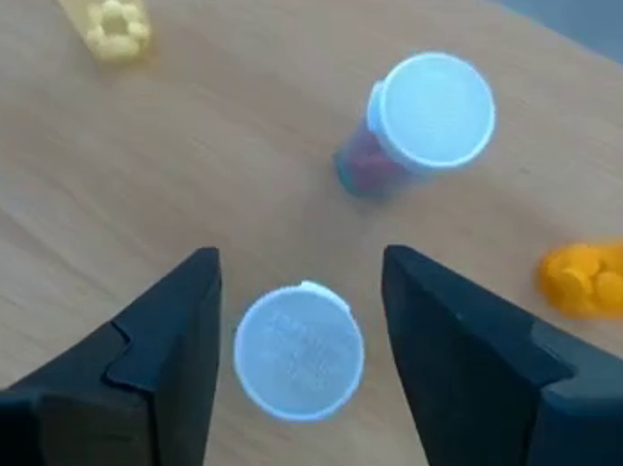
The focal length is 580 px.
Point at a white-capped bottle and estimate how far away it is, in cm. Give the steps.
Pixel: (299, 352)
Endpoints: (279, 288), (317, 420)
Apparent span = sqrt((317 - 279)^2 + (420 - 288)^2) = 137 px
Real span: about 2.7 cm
Distance = focal length * real span / apparent span = 580 * 2.7 / 137 = 11.4 cm
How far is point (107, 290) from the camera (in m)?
0.18
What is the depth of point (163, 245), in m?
0.18
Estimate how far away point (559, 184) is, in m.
0.19
